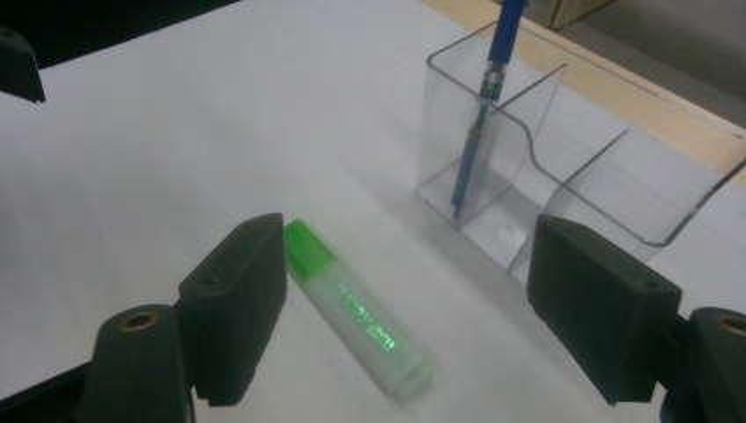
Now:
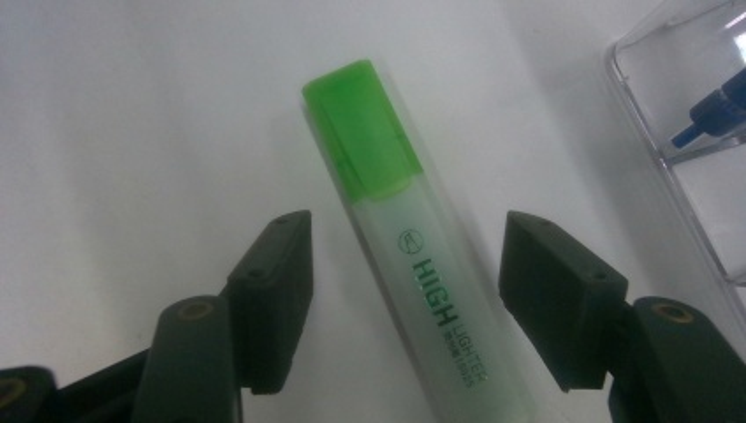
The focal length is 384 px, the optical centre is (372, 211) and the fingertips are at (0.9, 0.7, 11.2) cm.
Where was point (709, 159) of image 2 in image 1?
[477, 221]
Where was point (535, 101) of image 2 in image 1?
[387, 218]
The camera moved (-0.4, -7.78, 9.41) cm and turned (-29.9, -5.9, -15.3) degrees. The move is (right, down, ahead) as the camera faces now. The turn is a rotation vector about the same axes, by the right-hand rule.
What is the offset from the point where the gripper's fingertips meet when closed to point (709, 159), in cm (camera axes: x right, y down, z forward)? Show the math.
Match in image 1: (477, 221)
Lens distortion: small
Without the rotation = (477, 221) rotated by (29.9, 5.9, 15.3) degrees = (558, 43)
Parallax in x = 558 - 709 = -151 px
Pixels from centre = 558 - 372 = 186 px
Depth = (focal length * move right - pixels from centre * move ahead) / parallax = (384 * (-0.4) - 186 * 9.41) / (-151) = (-153.6 - 1750.26) / (-151) = -1903.86 / (-151) = 12.6 cm
Right of the camera = (x - centre x) * depth / focal length = (709 - 372) * 12.6 / 384 = 11.1 cm
Down from the camera = (y - centre y) * depth / focal length = (159 - 211) * 12.6 / 384 = -1.7 cm
Offset = (right, down, depth) - fingertips = (11.1, -1.7, 12.6) - (0.9, 0.7, 11.2) = (10.2, -2.4, 1.4) cm
Between the fingers? no
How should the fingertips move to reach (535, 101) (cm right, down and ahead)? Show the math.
Match in image 1: (387, 218)
Lens distortion: small
Without the rotation = (387, 218) rotated by (29.9, 5.9, 15.3) degrees = (459, 12)
Parallax in y = 12 - 101 = -89 px
Pixels from centre = 12 - 211 = -199 px
Depth = (focal length * move down - pixels from centre * move ahead) / parallax = (384 * (-7.78) - (-199) * 9.41) / (-89) = (-2987.52 - (-1872.59)) / (-89) = -1114.93 / (-89) = 12.5 cm
Right of the camera = (x - centre x) * depth / focal length = (535 - 372) * 12.5 / 384 = 5.3 cm
Down from the camera = (y - centre y) * depth / focal length = (101 - 211) * 12.5 / 384 = -3.6 cm
Offset = (right, down, depth) - fingertips = (5.3, -3.6, 12.5) - (0.9, 0.7, 11.2) = (4.4, -4.3, 1.3) cm
Between the fingers? no
